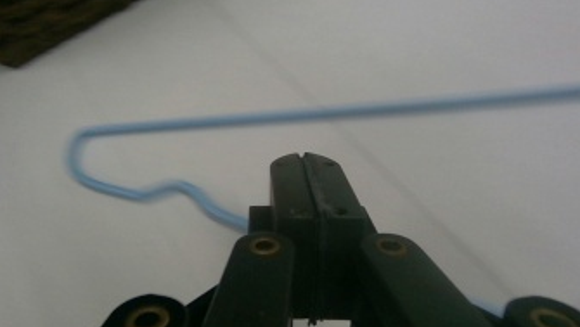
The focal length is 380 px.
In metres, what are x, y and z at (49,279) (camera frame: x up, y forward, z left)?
(-0.050, 0.155, 0.104)

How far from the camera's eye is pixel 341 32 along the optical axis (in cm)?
21.0

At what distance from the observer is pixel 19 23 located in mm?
205

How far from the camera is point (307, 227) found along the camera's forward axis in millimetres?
76

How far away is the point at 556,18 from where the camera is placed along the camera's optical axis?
0.20 metres

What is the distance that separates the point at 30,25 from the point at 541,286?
28.0 centimetres

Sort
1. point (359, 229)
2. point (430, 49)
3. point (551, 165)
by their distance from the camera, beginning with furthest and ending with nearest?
1. point (430, 49)
2. point (551, 165)
3. point (359, 229)

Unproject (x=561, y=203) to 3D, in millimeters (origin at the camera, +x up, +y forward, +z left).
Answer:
(-16, 153, -106)

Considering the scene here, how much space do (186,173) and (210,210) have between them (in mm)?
23

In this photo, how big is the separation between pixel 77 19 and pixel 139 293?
6.86 inches

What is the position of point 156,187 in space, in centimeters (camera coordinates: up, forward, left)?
(-1.1, 17.3, 6.3)

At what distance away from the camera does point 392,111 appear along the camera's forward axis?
0.18 meters

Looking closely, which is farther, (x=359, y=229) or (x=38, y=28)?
(x=38, y=28)

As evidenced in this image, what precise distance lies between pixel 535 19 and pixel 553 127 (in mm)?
67

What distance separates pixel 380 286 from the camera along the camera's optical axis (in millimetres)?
64

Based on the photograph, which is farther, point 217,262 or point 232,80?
point 232,80

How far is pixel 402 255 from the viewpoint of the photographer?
0.07 m

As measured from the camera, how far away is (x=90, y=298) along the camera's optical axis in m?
0.15

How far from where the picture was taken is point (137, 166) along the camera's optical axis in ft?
0.59

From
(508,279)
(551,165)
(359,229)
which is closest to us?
(359,229)

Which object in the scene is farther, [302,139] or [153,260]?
[302,139]

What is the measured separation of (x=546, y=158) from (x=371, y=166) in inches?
2.82

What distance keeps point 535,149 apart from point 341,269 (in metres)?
0.13
